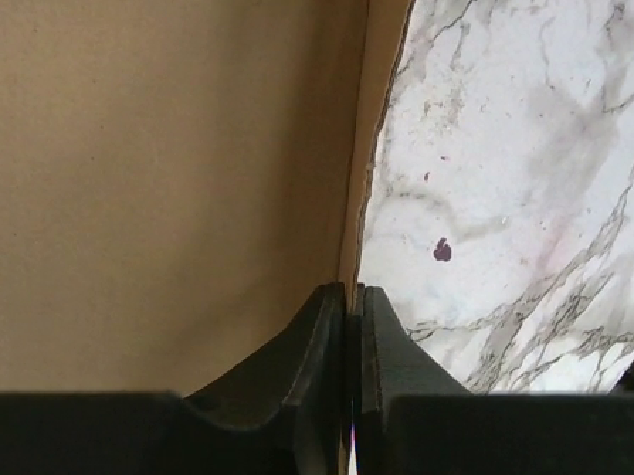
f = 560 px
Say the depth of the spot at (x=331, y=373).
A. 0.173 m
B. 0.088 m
B.

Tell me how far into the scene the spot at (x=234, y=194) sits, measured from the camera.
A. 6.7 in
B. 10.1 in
A.

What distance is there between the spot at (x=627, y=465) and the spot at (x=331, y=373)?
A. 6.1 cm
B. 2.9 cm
A.

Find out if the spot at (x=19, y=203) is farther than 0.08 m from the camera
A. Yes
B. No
A.

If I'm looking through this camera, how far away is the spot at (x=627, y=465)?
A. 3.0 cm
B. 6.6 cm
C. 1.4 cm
A.

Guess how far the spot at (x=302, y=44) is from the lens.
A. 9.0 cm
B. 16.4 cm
B.

